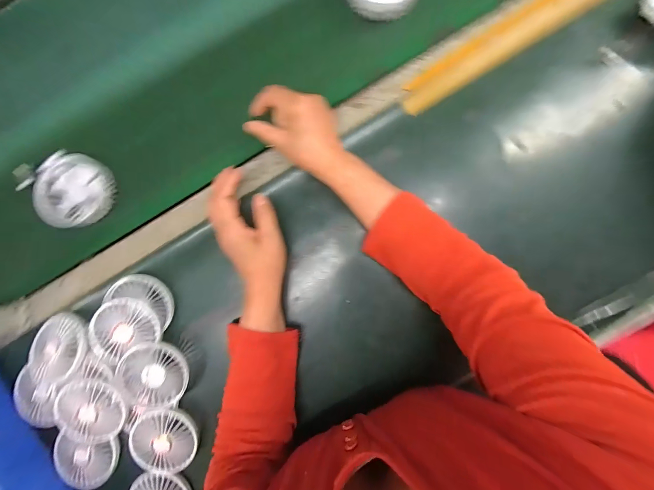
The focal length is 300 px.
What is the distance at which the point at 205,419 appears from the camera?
0.414 metres

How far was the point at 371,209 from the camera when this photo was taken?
1.156 ft

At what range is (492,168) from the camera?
1.315 feet

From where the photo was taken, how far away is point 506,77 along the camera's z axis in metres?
0.386

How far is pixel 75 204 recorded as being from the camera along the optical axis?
16.78 inches

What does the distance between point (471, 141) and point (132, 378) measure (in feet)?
1.836

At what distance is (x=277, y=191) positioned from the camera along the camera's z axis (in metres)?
0.396

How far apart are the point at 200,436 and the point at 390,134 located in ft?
1.600

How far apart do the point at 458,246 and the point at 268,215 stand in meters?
0.221

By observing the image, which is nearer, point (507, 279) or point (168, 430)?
point (507, 279)

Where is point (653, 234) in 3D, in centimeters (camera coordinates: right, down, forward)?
(41.4, -1.4, 37.8)

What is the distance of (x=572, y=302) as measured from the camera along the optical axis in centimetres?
37.5

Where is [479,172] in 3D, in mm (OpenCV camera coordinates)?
(207, -99, 406)

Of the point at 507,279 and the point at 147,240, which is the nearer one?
the point at 507,279

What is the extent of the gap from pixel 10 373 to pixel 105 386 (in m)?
0.157

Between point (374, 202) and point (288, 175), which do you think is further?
point (288, 175)

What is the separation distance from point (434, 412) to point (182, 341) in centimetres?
33.6

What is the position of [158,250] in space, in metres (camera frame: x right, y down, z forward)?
(-0.234, 0.008, 0.416)

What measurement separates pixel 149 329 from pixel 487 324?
16.38 inches

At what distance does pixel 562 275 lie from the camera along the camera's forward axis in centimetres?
38.6

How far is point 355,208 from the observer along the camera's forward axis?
0.360m
